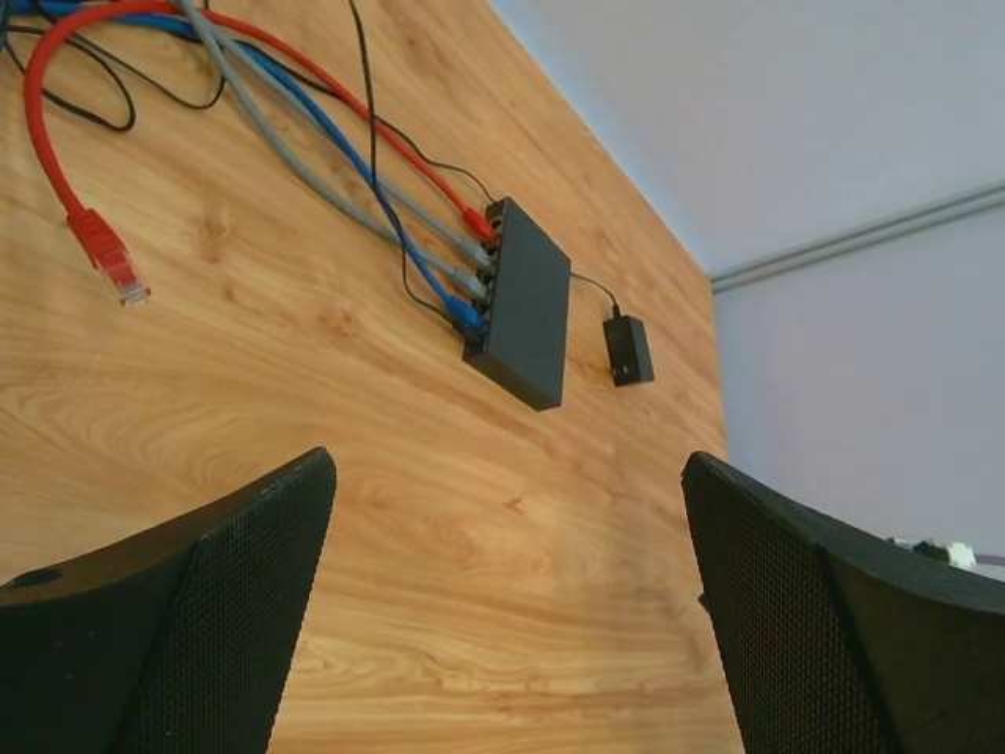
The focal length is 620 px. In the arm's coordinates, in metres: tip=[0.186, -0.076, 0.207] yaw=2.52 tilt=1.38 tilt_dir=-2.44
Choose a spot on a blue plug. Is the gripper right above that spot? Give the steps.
Blue plug: at (467, 319)
Going straight down, the gripper lands at: (146, 536)
Gap right in the picture ~ 0.181 m
Gap up in the picture ~ 0.179 m
Picture right, in the arm's axes = (cos(yaw), sin(yaw)) = (cos(2.52), sin(2.52)) = (-0.813, 0.582)
Picture up, in the arm's axes = (-sin(yaw), cos(yaw)) = (-0.582, -0.813)
Move = gap right * picture right + gap up * picture up = 0.181 * (-0.813, 0.582) + 0.179 * (-0.582, -0.813) = (-0.251, -0.040) m
New position = tip + move = (0.186, -0.076) + (-0.251, -0.040) = (-0.065, -0.116) m
Distance to move = sqrt((-0.251)**2 + (-0.040)**2) = 0.254 m
Lined up (within 0.02 m)? 0.254 >= 0.02, so no
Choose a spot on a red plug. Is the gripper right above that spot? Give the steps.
Red plug: at (481, 226)
Going straight down, the gripper lands at: (146, 536)
Gap right in the picture ~ 0.191 m
Gap up in the picture ~ 0.268 m
Picture right, in the arm's axes = (cos(yaw), sin(yaw)) = (cos(2.52), sin(2.52)) = (-0.813, 0.582)
Picture up, in the arm's axes = (-sin(yaw), cos(yaw)) = (-0.582, -0.813)
Move = gap right * picture right + gap up * picture up = 0.191 * (-0.813, 0.582) + 0.268 * (-0.582, -0.813) = (-0.311, -0.107) m
New position = tip + move = (0.186, -0.076) + (-0.311, -0.107) = (-0.125, -0.183) m
Distance to move = sqrt((-0.311)**2 + (-0.107)**2) = 0.329 m
Lined up (within 0.02 m)? 0.329 >= 0.02, so no
